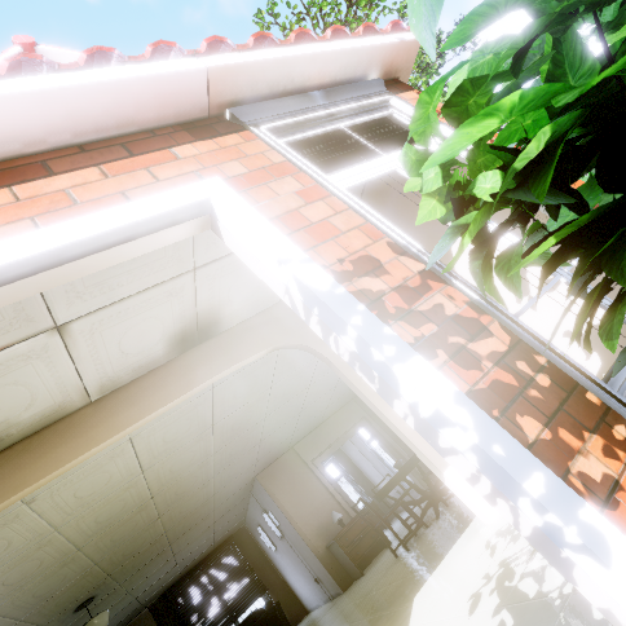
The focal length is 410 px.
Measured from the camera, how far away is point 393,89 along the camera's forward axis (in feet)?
10.6

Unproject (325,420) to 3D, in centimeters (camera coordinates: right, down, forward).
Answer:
(30, 263, 1009)

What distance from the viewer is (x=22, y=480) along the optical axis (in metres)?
2.90

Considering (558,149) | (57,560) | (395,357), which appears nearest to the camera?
(558,149)

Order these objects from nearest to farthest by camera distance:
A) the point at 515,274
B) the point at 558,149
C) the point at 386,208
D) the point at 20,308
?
1. the point at 558,149
2. the point at 515,274
3. the point at 20,308
4. the point at 386,208

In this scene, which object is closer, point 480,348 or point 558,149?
point 558,149

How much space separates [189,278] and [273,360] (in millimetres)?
2494

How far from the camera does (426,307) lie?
1.73 meters

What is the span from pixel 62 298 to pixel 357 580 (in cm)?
779

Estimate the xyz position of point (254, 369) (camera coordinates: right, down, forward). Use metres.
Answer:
(-0.75, 0.71, 5.23)

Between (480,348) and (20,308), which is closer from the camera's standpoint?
(480,348)

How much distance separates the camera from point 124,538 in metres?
6.05

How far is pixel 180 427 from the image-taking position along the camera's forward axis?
488 cm

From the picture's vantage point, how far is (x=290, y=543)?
9222mm

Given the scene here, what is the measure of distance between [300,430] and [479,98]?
8392 mm

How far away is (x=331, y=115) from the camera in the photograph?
277 cm

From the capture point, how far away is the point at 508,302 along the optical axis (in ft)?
11.3

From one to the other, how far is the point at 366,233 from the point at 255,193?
58 cm

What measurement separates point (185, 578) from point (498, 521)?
1044 cm

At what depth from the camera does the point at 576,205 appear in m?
1.28

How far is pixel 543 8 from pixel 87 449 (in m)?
3.77

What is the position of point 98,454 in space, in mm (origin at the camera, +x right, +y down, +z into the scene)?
(-2106, 1390, 4028)

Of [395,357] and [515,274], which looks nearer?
[515,274]
